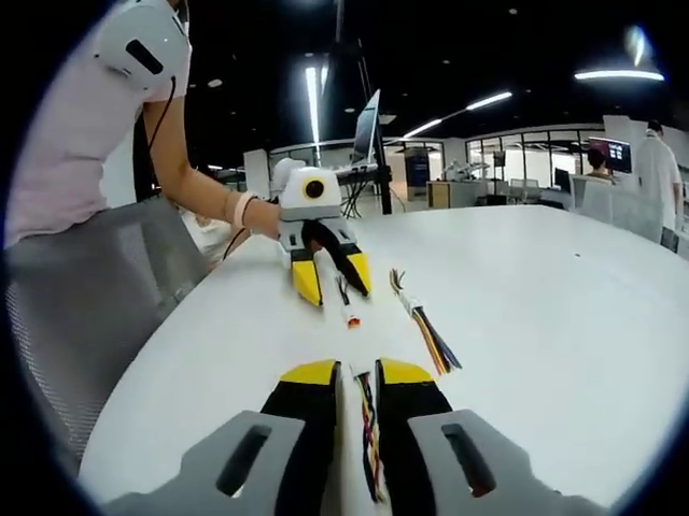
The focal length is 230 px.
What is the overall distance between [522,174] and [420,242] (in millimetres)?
5961

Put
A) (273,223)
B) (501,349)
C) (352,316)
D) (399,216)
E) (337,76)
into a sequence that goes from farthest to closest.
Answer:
(337,76)
(399,216)
(273,223)
(352,316)
(501,349)

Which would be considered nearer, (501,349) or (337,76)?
(501,349)

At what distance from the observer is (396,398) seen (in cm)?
7.5

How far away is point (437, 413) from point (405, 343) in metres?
0.095

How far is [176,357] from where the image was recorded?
0.145 meters

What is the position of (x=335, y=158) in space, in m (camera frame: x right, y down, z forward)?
(-0.425, -2.750, 5.556)

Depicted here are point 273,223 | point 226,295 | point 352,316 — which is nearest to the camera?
point 352,316

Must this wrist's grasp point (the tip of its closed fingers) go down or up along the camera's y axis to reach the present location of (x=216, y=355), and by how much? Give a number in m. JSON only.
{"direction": "down", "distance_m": 0.020}

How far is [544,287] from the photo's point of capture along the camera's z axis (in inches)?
7.28

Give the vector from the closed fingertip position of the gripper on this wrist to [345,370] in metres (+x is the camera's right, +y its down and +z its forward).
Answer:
(-0.016, 0.014, 0.009)

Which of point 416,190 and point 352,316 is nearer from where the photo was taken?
point 352,316

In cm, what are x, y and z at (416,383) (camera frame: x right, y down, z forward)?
(2.7, 5.0, 8.3)

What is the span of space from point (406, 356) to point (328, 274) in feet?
0.563

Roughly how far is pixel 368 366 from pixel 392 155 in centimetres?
601.7

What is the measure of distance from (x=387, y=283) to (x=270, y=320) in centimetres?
13.0

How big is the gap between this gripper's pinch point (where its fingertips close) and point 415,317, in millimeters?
67

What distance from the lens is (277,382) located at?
0.129m

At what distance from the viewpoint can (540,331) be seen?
0.129m

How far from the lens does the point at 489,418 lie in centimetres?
8.2

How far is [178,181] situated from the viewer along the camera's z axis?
29.8 cm

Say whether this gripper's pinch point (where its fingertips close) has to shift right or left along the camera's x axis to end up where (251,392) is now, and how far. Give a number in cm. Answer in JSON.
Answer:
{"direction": "left", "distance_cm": 7.5}

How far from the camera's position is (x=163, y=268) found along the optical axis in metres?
0.249

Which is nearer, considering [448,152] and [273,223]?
[273,223]

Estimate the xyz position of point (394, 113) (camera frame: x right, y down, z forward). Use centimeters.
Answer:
(102.2, -357.1, 453.5)

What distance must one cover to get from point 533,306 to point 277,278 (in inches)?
11.92

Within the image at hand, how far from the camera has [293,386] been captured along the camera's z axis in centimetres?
7.9
